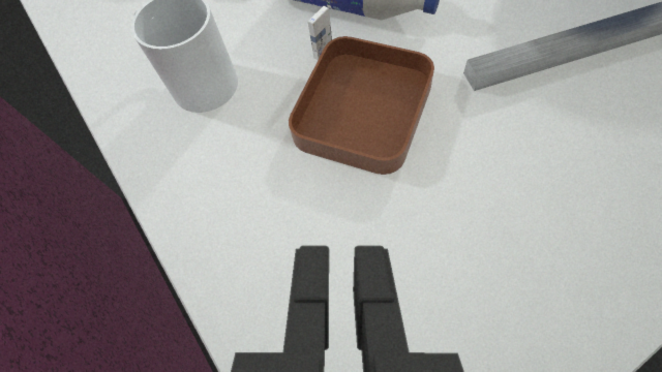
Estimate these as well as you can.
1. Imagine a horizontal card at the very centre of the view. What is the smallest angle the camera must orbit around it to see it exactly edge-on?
63 degrees
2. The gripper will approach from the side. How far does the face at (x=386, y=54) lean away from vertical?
0 degrees
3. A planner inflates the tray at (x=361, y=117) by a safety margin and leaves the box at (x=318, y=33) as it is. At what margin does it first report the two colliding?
11 mm
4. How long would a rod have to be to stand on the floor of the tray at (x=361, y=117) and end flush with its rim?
26 mm
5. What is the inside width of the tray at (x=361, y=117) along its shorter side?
123 mm
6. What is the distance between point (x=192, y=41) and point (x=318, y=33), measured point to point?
146 mm
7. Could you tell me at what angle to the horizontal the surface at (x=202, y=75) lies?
90 degrees
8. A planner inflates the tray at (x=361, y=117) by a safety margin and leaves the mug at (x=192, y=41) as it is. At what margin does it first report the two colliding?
91 mm
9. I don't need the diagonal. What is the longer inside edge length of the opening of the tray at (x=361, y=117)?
142 mm
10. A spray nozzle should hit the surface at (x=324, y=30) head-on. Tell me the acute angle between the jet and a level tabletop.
0 degrees
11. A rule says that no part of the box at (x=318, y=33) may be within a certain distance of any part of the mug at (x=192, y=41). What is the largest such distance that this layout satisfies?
97 mm
